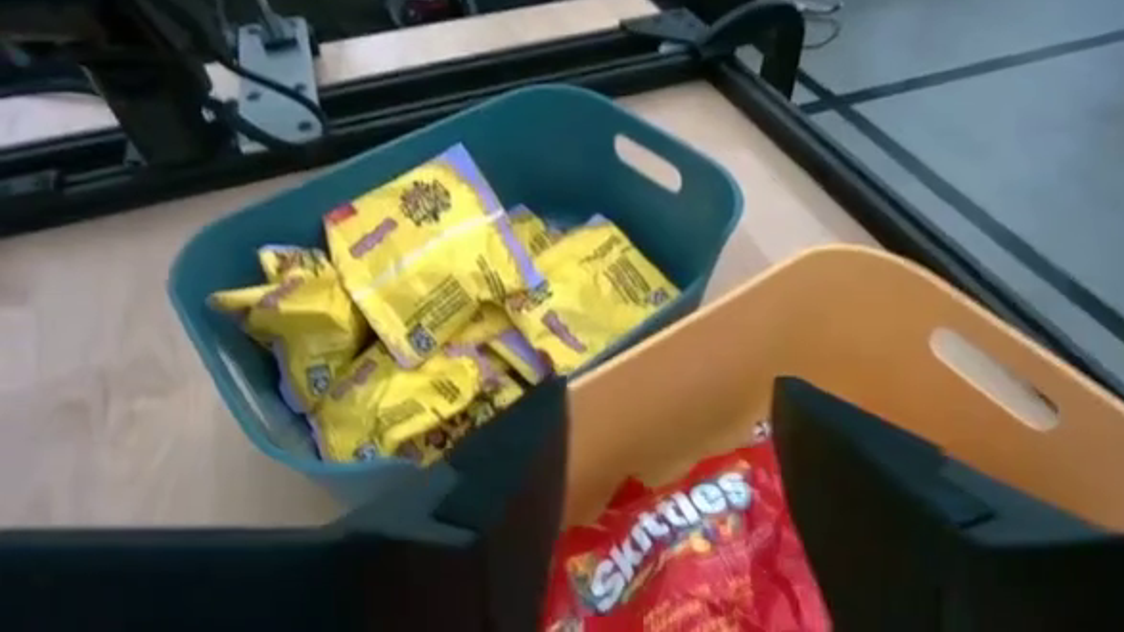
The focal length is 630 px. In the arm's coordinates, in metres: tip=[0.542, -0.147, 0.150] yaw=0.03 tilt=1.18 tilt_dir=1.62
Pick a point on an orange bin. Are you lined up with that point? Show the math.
Orange bin: at (1073, 451)
Spot straight below the gripper: (669, 602)
Error right in the image ≈ 0.132 m
Error up in the image ≈ 0.043 m
Image right, in the arm's axes = (cos(yaw), sin(yaw)) = (cos(0.03), sin(0.03)) = (1.000, 0.030)
Image up, in the arm's axes = (-sin(yaw), cos(yaw)) = (-0.030, 1.000)
Move = error right × image right + error up × image up = 0.132 × (1.000, 0.030) + 0.043 × (-0.030, 1.000) = (0.131, 0.047) m
Target = tip + move = (0.542, -0.147) + (0.131, 0.047) = (0.673, -0.100) m
Distance to move = √(0.131² + 0.047²) = 0.139 m
Lined up (within 0.02 m)? 0.139 ≥ 0.02, so no
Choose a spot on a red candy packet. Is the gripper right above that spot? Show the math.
Red candy packet: at (682, 546)
Spot straight below the gripper: (669, 602)
Error right in the image ≈ 0.005 m
Error up in the image ≈ 0.015 m
Image right, in the arm's axes = (cos(yaw), sin(yaw)) = (cos(0.03), sin(0.03)) = (1.000, 0.030)
Image up, in the arm's axes = (-sin(yaw), cos(yaw)) = (-0.030, 1.000)
Move = error right × image right + error up × image up = 0.005 × (1.000, 0.030) + 0.015 × (-0.030, 1.000) = (0.005, 0.015) m
Target = tip + move = (0.542, -0.147) + (0.005, 0.015) = (0.547, -0.132) m
Distance to move = √(0.005² + 0.015²) = 0.016 m
Lined up (within 0.02 m)? 0.016 < 0.02, so yes
